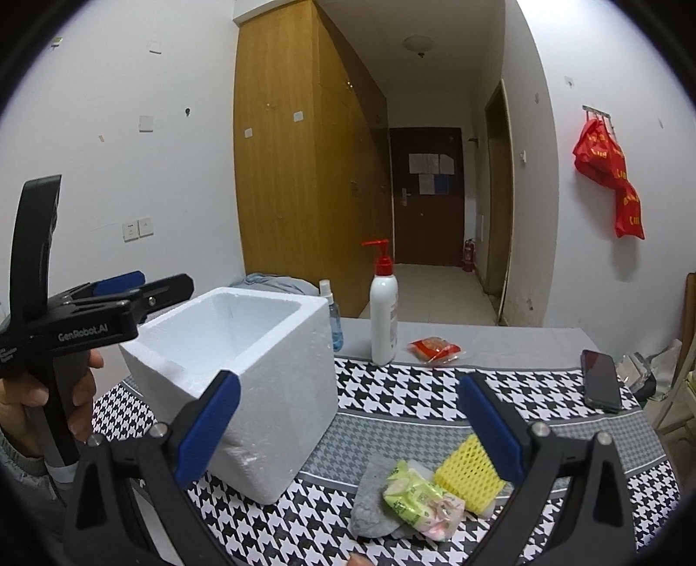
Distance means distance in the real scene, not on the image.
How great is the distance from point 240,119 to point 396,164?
8.688 feet

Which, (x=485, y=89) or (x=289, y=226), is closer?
(x=289, y=226)

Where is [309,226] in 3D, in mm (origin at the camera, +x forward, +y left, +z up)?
(1489, 227, 403)

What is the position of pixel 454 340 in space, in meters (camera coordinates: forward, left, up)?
(0.479, -0.203, -0.084)

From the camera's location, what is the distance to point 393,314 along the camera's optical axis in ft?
1.337

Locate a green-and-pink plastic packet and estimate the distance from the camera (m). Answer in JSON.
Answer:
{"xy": [419, 494], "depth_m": 0.171}

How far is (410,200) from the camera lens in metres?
3.602

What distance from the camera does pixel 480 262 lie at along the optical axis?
118.87 inches

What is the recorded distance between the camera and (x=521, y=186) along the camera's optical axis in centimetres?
144.3

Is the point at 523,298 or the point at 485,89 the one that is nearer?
the point at 523,298

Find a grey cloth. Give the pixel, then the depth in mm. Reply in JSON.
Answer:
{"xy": [369, 509], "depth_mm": 167}

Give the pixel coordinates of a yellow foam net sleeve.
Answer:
(467, 472)

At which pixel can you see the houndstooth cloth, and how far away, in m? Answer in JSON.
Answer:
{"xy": [417, 392], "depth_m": 0.360}

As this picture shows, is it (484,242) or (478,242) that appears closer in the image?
(484,242)

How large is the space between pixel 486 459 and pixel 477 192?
357.2 cm

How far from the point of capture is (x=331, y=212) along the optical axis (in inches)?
63.89

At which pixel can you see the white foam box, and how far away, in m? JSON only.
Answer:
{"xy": [261, 374], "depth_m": 0.184}

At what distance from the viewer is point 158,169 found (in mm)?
954

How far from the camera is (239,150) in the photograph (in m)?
1.434

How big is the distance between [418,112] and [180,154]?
10.972ft

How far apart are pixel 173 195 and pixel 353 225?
1.359 metres

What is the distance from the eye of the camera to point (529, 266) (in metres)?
1.382
